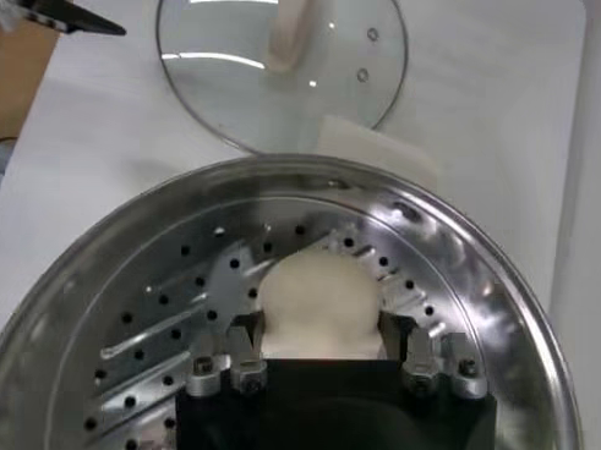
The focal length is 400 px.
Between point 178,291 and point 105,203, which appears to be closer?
point 178,291

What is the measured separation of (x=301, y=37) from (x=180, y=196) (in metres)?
0.25

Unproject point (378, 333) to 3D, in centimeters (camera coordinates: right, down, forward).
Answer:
(4.3, 6.0, 22.0)

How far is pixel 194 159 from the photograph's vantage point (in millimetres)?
417

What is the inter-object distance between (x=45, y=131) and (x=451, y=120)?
43.8cm

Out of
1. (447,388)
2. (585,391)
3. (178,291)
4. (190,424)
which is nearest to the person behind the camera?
(190,424)

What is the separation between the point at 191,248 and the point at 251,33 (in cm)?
29.3

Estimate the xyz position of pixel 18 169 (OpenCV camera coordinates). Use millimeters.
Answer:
(-278, -55, 394)

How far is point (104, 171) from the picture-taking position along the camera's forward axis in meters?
0.40

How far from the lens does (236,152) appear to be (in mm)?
426

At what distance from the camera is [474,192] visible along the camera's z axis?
1.497ft

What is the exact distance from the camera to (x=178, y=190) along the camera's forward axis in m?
0.26

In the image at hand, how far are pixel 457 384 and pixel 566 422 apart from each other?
103 mm

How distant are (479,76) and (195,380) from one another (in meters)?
0.48

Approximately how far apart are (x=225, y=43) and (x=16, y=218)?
0.28 m

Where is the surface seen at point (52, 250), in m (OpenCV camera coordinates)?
(-0.240, 0.024, 0.386)

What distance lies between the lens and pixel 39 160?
0.40 meters

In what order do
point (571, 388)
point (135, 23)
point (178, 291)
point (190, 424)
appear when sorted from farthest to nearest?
point (135, 23)
point (178, 291)
point (571, 388)
point (190, 424)

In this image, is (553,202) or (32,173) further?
(553,202)

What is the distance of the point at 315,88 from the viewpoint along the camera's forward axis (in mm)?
445

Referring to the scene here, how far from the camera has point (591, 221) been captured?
436 millimetres

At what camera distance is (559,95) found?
494 mm
